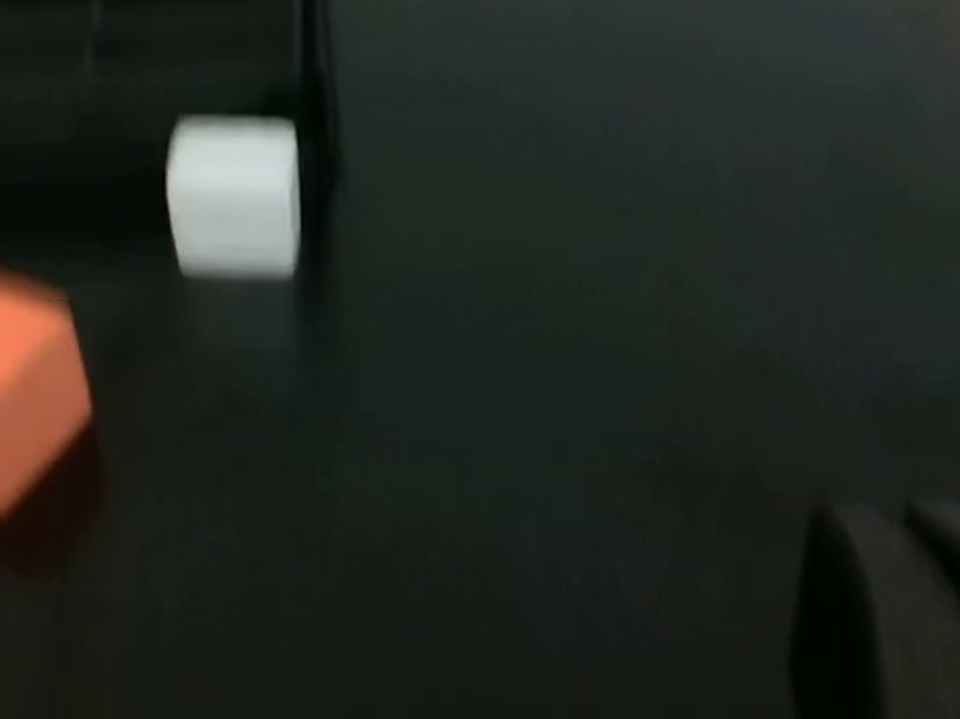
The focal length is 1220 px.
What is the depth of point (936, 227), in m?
0.409
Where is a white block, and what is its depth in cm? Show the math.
Location: (231, 168)
Endpoints: (233, 118), (233, 273)
Size in pixels = 273 - 118 = 155 px
Real size ≈ 4.8 cm
Distance = focal length · real size / size in pixels = 1220 · 4.8 / 155 = 37.8 cm
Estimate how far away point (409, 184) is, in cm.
40.9
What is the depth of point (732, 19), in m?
0.506
